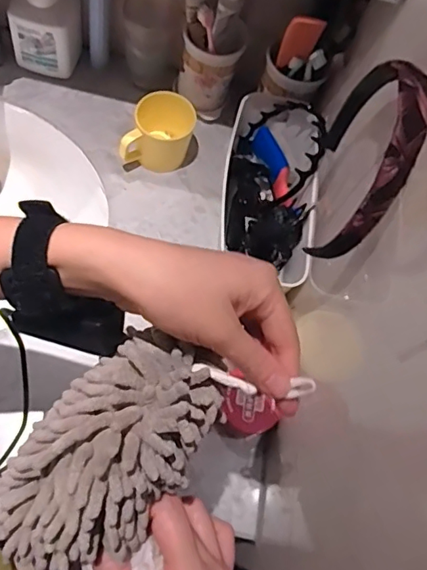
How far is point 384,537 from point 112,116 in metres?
0.609

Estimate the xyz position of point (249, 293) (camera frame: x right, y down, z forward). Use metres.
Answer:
(0.019, 0.004, 0.288)

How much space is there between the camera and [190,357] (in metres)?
0.310

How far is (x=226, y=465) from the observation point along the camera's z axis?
0.577m

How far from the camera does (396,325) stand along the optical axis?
2.170 ft

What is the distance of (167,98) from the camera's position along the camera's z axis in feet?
2.181

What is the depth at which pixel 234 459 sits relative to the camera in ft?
1.904

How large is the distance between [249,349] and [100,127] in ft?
1.743

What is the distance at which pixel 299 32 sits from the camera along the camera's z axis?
55.4cm

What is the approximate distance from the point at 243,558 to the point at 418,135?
43.2cm

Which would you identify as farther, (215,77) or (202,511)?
(215,77)

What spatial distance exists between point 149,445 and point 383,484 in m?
0.419

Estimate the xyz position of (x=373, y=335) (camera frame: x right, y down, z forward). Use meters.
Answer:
(0.188, 0.059, 0.654)

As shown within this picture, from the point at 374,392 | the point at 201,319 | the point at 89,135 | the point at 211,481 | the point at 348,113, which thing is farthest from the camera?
the point at 89,135

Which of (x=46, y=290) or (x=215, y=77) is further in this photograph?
(x=215, y=77)

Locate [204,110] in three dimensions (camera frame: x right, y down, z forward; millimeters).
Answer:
(-14, -249, 736)

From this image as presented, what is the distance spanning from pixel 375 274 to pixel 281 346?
363 millimetres

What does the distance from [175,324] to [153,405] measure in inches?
1.79

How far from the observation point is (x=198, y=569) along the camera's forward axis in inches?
11.32

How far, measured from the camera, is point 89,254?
26.8 cm

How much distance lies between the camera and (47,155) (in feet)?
2.624

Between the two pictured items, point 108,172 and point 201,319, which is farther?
point 108,172

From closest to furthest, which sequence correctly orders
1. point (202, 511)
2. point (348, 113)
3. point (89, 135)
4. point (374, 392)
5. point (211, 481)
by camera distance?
point (202, 511) → point (348, 113) → point (211, 481) → point (374, 392) → point (89, 135)
